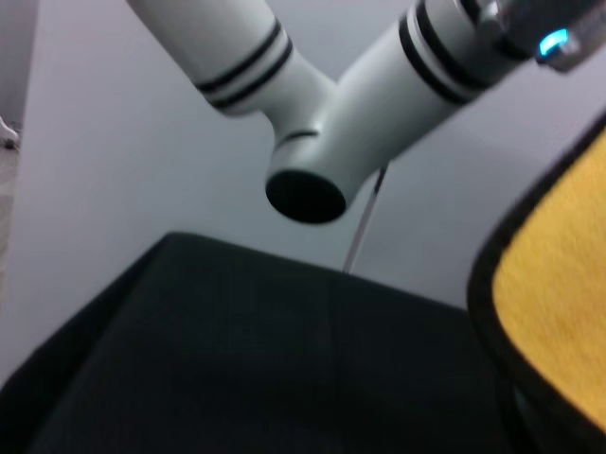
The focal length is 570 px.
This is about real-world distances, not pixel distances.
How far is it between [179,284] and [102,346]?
111mm

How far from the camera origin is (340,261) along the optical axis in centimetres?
63.7

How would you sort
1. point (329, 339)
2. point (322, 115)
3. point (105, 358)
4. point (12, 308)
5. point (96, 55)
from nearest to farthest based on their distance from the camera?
point (322, 115), point (105, 358), point (329, 339), point (96, 55), point (12, 308)

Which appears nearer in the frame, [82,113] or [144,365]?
[144,365]

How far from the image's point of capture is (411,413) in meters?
0.423

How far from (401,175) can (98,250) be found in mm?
349

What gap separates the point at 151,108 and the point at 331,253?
245mm

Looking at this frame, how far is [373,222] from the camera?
62.2 cm

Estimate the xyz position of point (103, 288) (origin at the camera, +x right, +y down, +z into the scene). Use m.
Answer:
(-0.238, 0.070, 0.668)

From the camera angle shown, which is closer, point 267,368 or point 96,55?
point 267,368

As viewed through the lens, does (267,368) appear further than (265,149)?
No

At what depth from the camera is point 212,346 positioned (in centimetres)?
42.6

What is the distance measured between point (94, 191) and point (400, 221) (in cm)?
33.6

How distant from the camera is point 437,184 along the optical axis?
1.981ft

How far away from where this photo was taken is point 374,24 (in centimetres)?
55.2

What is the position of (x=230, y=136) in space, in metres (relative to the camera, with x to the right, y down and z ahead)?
(-0.082, -0.096, 0.596)

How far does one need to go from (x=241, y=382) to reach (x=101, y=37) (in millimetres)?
380

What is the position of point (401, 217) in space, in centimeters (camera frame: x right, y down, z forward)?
(10.0, -1.3, 61.8)

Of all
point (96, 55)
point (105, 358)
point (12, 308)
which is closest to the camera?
point (105, 358)

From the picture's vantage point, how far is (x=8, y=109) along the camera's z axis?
2.381 metres

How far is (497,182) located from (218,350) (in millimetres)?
346

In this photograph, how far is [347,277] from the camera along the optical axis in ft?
2.017

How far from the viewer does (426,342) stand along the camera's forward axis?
537mm
